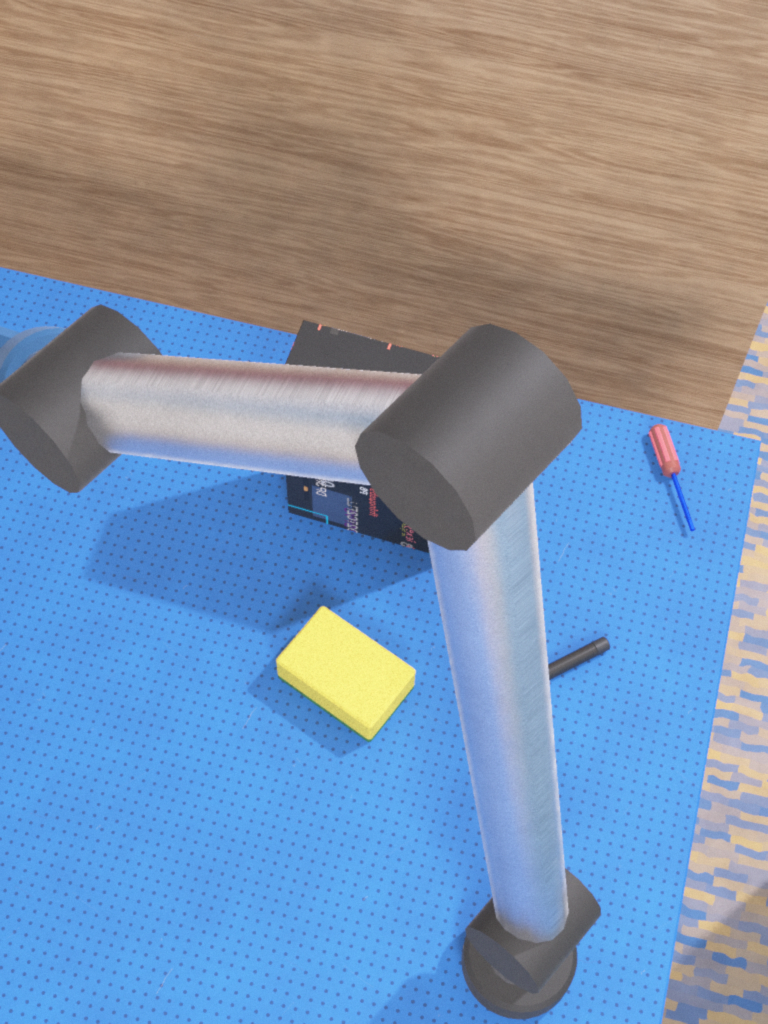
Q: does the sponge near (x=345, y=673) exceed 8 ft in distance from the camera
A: No.
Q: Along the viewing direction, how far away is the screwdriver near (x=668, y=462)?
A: The depth of the screwdriver near (x=668, y=462) is 4.7 ft.
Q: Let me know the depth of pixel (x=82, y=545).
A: Seen from the camera, pixel (x=82, y=545) lies at a depth of 4.6 ft.
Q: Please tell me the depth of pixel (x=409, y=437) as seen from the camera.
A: From where the picture was taken, pixel (x=409, y=437) is about 2.1 ft away.
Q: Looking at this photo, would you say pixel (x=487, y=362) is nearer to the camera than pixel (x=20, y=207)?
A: Yes.
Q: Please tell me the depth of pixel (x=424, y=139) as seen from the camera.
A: Relative to the camera, pixel (x=424, y=139) sits at a depth of 5.7 ft.
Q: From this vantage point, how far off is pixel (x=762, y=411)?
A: Pixel (x=762, y=411) has a depth from the camera of 8.5 ft.
